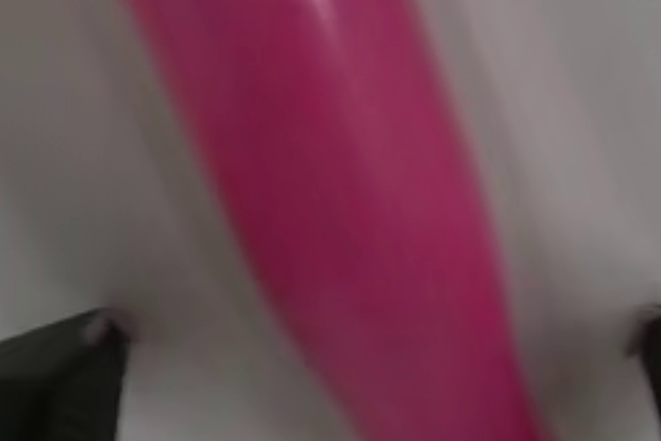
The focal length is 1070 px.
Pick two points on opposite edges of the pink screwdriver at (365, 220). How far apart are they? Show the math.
Actual size ~ 1.9 cm
Opposite edges: (256, 272), (470, 172)
Apparent size = sqrt((470 - 256)**2 + (272 - 172)**2) = 236 px
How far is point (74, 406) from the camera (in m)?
0.08
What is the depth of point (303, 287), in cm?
8.4
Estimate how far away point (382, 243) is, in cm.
8.2
